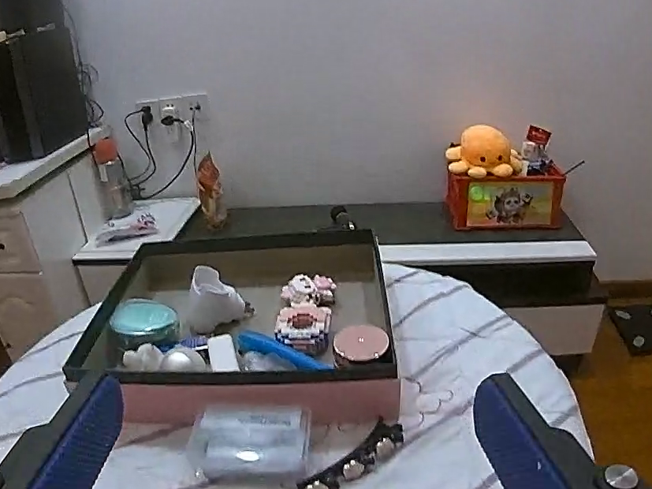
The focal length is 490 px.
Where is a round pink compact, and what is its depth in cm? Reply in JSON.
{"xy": [363, 343], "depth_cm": 37.4}
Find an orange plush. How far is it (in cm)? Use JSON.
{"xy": [486, 151], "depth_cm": 121.0}
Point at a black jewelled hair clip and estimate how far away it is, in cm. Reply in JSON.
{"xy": [385, 439], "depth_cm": 33.8}
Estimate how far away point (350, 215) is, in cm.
146.3
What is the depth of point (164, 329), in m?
0.461
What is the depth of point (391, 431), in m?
0.348
